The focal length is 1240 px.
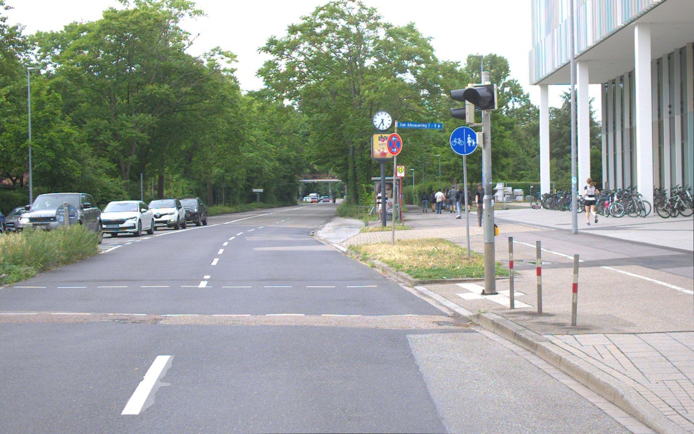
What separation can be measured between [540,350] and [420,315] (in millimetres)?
4194

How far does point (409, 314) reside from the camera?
1640 centimetres

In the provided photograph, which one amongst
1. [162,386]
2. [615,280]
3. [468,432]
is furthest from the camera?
[615,280]

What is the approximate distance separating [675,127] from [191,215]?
2502 centimetres

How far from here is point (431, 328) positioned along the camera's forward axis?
14.6 metres

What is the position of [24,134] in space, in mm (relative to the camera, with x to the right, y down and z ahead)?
(-17411, -4205, 67270)

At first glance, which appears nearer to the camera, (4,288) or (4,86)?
(4,288)

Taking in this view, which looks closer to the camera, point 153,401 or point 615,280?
point 153,401

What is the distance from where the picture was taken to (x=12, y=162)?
79.6 m

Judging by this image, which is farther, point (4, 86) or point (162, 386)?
point (4, 86)

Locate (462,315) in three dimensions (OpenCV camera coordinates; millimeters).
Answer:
(1544, 1348, 16275)

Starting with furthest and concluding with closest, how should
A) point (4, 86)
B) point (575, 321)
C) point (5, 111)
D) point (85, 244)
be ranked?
point (5, 111) → point (4, 86) → point (85, 244) → point (575, 321)

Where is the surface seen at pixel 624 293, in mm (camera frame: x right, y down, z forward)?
(4000, 1148, 17713)

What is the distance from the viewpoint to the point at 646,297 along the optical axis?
17.0 metres

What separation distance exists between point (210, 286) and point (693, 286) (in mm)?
7866

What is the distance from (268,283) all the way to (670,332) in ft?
34.4

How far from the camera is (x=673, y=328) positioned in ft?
42.4

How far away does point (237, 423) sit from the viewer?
865 cm

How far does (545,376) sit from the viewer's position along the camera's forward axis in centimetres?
1068

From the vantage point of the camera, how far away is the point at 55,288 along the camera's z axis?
68.9ft

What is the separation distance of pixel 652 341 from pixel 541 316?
279 centimetres

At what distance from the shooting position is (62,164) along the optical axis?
6719 centimetres

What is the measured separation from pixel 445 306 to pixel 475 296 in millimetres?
1258
